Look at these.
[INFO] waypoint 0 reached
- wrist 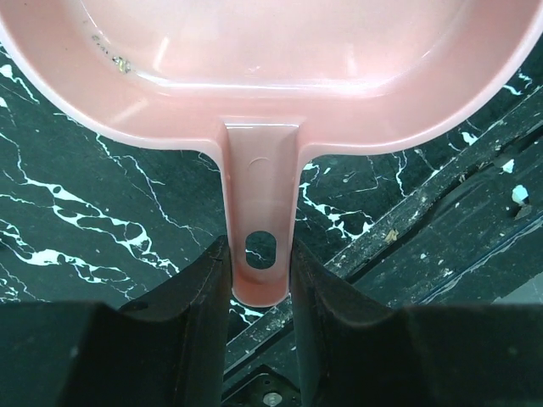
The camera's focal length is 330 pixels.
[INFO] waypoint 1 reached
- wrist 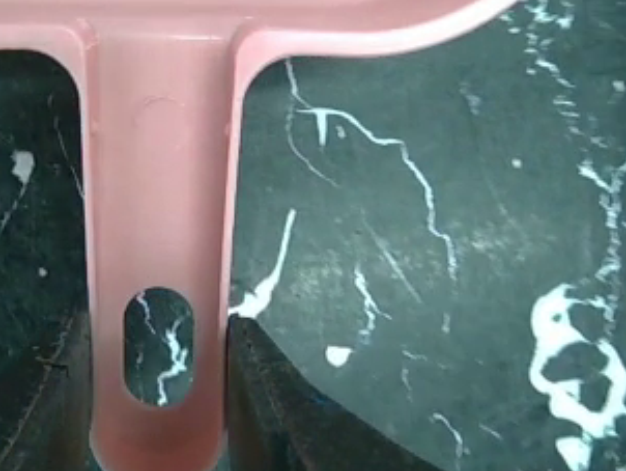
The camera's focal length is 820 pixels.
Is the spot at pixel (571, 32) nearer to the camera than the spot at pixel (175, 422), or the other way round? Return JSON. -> {"value": "spot at pixel (175, 422)"}
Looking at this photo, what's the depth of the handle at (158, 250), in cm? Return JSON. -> {"value_cm": 13.3}
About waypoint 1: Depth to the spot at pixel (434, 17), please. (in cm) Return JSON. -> {"value_cm": 13.0}
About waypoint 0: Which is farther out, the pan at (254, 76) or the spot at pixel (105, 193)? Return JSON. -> {"value": "spot at pixel (105, 193)"}
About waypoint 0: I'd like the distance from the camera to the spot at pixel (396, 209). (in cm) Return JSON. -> {"value_cm": 27.1}
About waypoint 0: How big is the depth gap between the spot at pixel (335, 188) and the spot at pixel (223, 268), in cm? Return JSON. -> {"value_cm": 14.9}
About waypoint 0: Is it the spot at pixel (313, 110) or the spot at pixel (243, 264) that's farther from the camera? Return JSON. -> {"value": "spot at pixel (243, 264)"}
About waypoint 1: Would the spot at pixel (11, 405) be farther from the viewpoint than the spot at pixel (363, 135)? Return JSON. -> {"value": false}
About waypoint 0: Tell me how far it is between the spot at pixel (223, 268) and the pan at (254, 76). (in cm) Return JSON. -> {"value_cm": 6.9}
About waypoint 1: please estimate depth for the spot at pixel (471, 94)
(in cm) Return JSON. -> {"value_cm": 20.1}
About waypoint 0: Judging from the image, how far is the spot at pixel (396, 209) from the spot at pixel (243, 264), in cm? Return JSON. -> {"value_cm": 17.4}
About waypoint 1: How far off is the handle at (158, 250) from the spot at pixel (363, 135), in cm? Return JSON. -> {"value_cm": 7.9}
